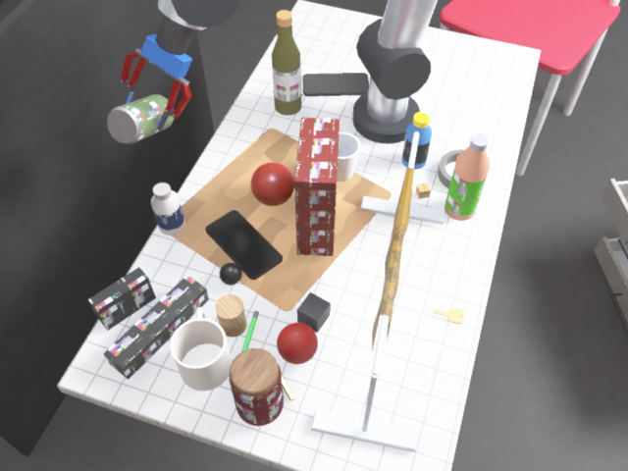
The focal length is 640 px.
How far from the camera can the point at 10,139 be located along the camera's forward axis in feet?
4.059

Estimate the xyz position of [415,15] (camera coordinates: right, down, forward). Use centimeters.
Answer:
(18.0, -39.1, 112.8)

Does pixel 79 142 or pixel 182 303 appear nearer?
pixel 182 303

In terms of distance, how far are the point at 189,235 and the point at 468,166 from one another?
0.523 metres

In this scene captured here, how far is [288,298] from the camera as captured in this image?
111.1 cm

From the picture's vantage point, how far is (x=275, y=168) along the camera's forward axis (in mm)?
1190

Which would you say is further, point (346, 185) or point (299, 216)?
point (346, 185)

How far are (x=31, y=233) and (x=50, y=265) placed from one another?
123mm

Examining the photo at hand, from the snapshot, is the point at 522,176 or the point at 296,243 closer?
the point at 296,243

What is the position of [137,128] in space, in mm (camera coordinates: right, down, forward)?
(-301, -183, 1091)

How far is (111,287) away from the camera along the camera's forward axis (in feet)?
3.429

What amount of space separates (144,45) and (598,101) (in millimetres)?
1906

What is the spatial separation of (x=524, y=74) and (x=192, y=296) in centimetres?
93.3

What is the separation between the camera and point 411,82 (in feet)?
4.030

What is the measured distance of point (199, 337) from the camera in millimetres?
1035

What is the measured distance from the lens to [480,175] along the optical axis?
43.81 inches

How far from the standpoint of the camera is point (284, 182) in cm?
118.4

